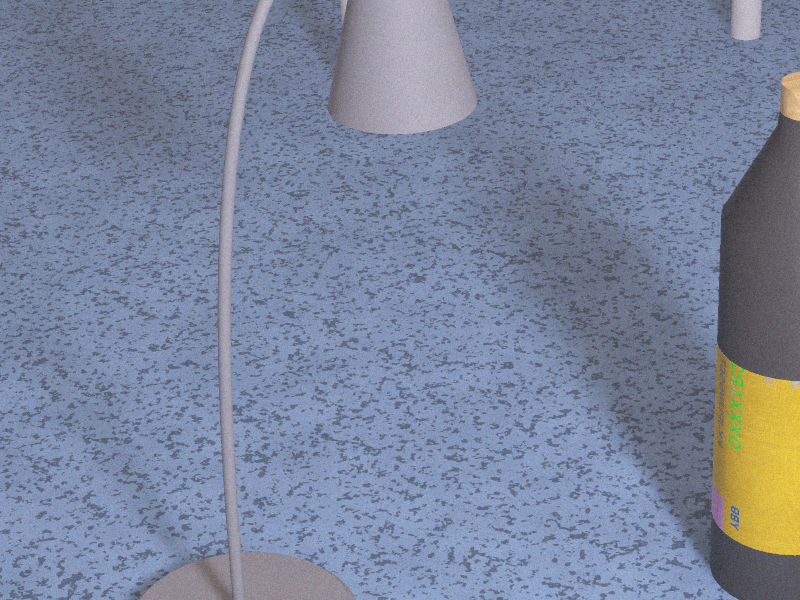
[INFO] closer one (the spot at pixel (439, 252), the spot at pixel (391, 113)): The spot at pixel (391, 113).
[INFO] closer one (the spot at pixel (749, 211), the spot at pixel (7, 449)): The spot at pixel (749, 211).
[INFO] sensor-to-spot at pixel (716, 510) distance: 120 centimetres.
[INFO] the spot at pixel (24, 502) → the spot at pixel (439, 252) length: 42 centimetres.
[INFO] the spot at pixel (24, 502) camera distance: 132 centimetres.
